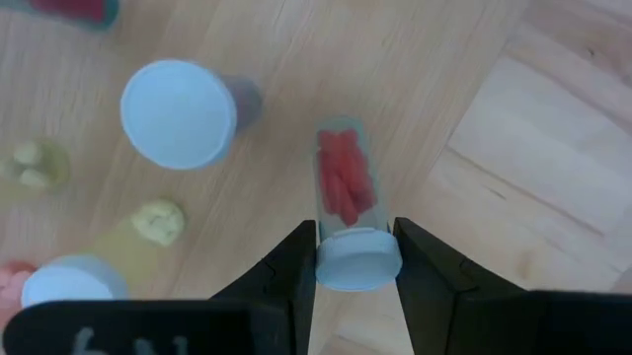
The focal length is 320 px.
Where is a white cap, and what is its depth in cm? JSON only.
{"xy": [179, 108], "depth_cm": 7.6}
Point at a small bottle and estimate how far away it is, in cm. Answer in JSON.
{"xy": [358, 265], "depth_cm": 8.8}
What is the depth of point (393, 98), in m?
0.136
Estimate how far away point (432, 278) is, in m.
0.072
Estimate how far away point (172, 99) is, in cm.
7.5
